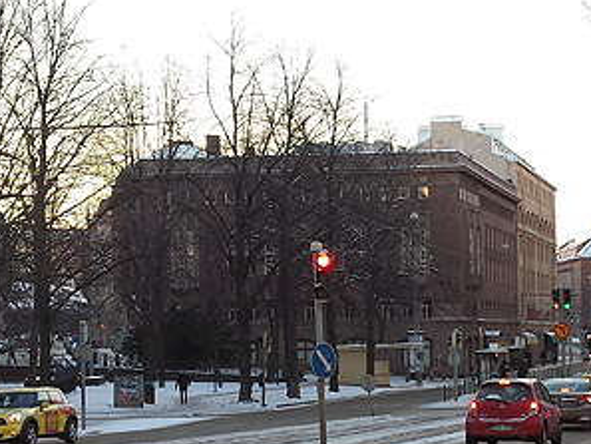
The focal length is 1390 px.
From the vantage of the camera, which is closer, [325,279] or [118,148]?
[325,279]

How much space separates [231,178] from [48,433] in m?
29.6

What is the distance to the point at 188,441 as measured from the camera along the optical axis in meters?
37.6

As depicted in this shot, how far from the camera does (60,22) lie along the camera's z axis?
164 ft

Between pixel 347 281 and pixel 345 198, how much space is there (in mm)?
4653

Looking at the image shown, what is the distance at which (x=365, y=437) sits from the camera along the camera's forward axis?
37475 mm

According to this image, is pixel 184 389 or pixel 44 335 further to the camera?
pixel 184 389

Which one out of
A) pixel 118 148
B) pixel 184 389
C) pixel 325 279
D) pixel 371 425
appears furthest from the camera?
pixel 184 389

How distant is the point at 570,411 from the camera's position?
3868 cm

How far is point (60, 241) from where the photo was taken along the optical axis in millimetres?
48182

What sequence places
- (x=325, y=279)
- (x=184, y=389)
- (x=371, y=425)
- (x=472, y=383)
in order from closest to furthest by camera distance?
(x=325, y=279)
(x=371, y=425)
(x=184, y=389)
(x=472, y=383)

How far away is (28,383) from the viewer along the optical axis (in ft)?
171

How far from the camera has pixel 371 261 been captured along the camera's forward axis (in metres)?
69.4

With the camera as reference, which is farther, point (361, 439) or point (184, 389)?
point (184, 389)

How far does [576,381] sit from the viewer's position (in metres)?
40.1

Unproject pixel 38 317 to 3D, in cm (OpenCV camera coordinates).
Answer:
(-937, 351, 5170)

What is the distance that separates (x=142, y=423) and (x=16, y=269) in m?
7.50

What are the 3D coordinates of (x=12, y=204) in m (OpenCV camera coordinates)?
(-8.71, -0.54, 43.78)

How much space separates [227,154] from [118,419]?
74.3 feet

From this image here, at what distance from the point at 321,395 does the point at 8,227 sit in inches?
716

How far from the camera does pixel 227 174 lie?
220 ft

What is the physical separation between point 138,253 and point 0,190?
10063 mm

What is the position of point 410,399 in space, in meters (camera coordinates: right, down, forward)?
(5.93, 9.10, 71.09)
